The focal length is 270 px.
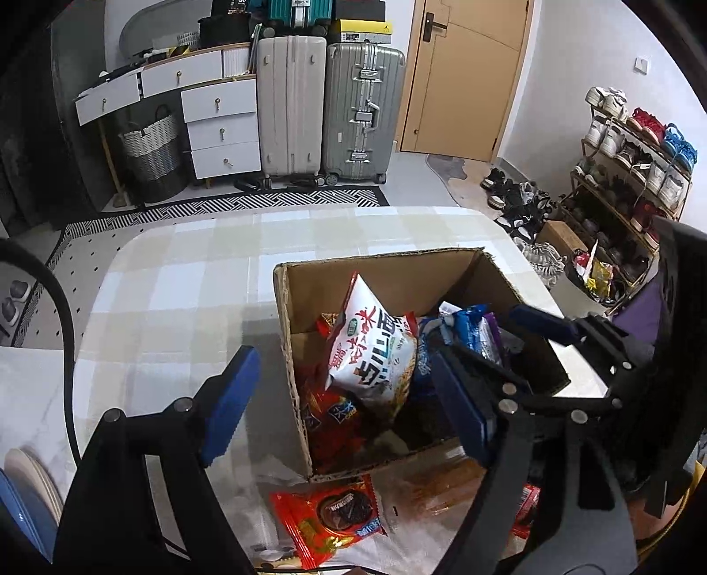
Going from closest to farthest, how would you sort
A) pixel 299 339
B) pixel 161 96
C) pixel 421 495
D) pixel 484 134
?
pixel 421 495, pixel 299 339, pixel 161 96, pixel 484 134

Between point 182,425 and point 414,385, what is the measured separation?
0.630 feet

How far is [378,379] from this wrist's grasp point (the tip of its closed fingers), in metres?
0.07

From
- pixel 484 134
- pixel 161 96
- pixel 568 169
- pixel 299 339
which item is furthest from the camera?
pixel 484 134

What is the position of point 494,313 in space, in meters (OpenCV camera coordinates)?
(0.165, 0.039, 0.272)

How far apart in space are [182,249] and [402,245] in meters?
0.39

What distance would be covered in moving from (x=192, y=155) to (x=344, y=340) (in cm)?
172.1

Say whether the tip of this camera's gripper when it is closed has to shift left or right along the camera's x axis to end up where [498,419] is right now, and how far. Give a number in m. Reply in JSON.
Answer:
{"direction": "right", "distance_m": 0.047}

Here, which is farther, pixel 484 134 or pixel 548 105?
pixel 484 134

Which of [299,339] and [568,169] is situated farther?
[568,169]

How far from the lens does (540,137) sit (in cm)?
192.5

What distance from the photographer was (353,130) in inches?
59.72

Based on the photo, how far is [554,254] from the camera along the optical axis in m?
1.25

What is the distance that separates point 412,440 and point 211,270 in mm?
366

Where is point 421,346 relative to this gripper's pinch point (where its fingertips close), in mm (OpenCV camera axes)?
(66, 25, 100)

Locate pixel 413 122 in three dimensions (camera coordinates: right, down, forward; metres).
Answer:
(0.612, -1.443, 2.166)

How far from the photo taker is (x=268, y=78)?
1175mm

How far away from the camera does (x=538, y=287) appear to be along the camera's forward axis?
444mm

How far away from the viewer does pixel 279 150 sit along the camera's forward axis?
1.52m

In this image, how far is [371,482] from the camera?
0.706 ft

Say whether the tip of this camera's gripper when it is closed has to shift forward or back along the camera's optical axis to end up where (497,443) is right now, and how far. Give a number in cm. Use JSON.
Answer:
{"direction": "back", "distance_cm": 7.2}

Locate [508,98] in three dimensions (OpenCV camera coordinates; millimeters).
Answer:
(1727, -1932, 2054)

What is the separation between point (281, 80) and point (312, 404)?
63.41 inches

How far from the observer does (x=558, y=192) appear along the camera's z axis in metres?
1.84

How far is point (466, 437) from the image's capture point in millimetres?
71

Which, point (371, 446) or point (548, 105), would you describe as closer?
point (371, 446)

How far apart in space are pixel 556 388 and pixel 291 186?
1747 millimetres
